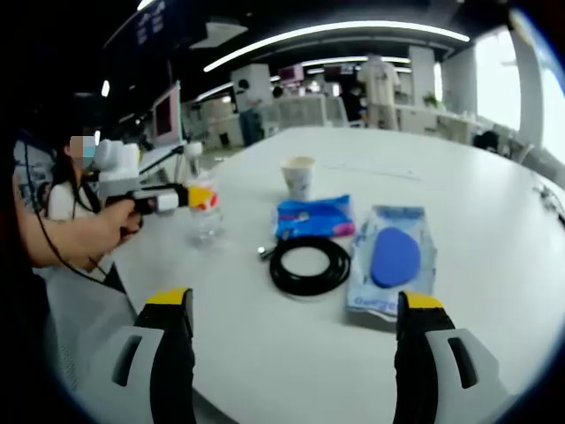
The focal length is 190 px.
Q: If the image is given a quarter turn counterclockwise, would the paper cup end up above or below the bottle near 207,216?
A: above
Q: If the photo were cut along a vertical line running between the bottle near 207,216 and the paper cup, which piece would hold the paper cup, the left or right one?
A: right
